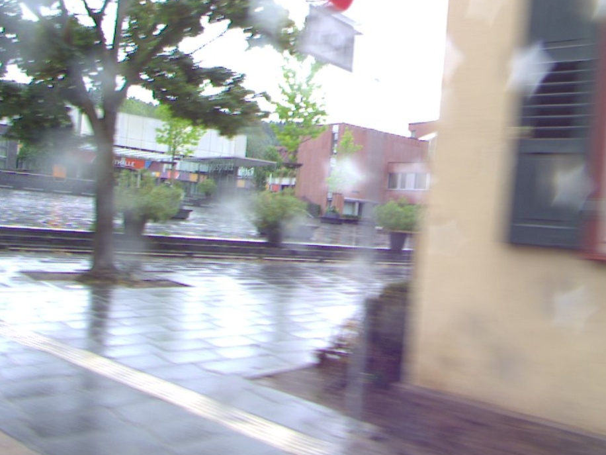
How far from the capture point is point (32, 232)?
14899 mm

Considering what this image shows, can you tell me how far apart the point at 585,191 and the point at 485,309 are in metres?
0.84

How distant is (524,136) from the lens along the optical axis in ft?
11.3

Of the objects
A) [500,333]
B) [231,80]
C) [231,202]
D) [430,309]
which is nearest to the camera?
[500,333]

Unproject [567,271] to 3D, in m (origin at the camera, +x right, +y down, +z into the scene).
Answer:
(1.40, 0.22, 3.31)

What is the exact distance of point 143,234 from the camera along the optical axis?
16634 mm

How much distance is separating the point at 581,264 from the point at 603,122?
72 centimetres

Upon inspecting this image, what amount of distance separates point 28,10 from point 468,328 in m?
8.55

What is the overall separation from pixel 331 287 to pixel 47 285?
4441 mm

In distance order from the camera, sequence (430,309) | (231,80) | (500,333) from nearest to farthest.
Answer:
1. (500,333)
2. (430,309)
3. (231,80)

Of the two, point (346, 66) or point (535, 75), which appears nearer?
point (535, 75)

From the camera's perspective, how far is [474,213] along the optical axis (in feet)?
12.3

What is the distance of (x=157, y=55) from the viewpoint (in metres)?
10.1

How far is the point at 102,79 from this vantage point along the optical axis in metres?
10.6

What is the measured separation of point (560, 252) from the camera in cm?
332

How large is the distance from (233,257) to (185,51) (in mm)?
6874

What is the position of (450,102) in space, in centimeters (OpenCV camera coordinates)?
(90, -73, 387)

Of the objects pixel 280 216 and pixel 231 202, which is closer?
pixel 280 216

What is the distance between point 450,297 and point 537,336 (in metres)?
0.56

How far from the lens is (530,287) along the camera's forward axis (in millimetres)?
3427

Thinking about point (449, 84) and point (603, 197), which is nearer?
point (603, 197)

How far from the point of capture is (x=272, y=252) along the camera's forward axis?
18.0m

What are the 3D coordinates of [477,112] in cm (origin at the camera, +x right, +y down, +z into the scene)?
(103, -65, 373)
